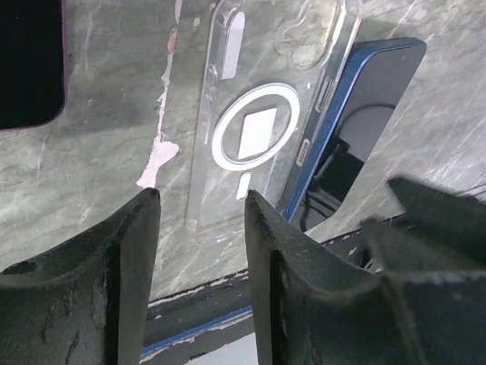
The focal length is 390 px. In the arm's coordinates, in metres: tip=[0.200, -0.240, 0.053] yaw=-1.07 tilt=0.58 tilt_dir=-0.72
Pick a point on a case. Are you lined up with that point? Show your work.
Case: pixel (283, 25)
Spot straight below the gripper: (153, 134)
Gap right in the image ≈ 0.067 m
Gap up in the image ≈ 0.039 m
Image right, in the arm's axes = (cos(yaw), sin(yaw)) = (cos(-1.07), sin(-1.07)) = (0.480, -0.877)
Image up, in the arm's axes = (-sin(yaw), cos(yaw)) = (0.877, 0.480)
Move = gap right × image right + gap up × image up = 0.067 × (0.480, -0.877) + 0.039 × (0.877, 0.480) = (0.066, -0.040) m
New position = tip + move = (0.200, -0.240) + (0.066, -0.040) = (0.266, -0.280) m
Length of the move = √(0.066² + (-0.040)²) = 0.077 m
Lined up (within 0.02 m)? 0.077 ≥ 0.02, so no
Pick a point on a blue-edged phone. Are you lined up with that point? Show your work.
Blue-edged phone: pixel (385, 61)
Spot straight below the gripper: (153, 134)
Gap right in the image ≈ 0.145 m
Gap up in the image ≈ 0.003 m
Image right, in the arm's axes = (cos(yaw), sin(yaw)) = (cos(-1.07), sin(-1.07)) = (0.480, -0.877)
Image up, in the arm's axes = (-sin(yaw), cos(yaw)) = (0.877, 0.480)
Move = gap right × image right + gap up × image up = 0.145 × (0.480, -0.877) + 0.003 × (0.877, 0.480) = (0.072, -0.126) m
New position = tip + move = (0.200, -0.240) + (0.072, -0.126) = (0.272, -0.366) m
Length of the move = √(0.072² + (-0.126)²) = 0.145 m
Lined up (within 0.02 m)? 0.145 ≥ 0.02, so no
